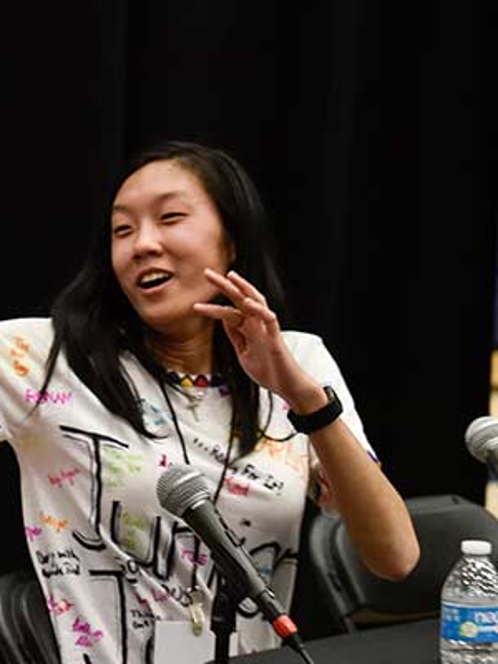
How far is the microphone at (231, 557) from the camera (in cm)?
388.5
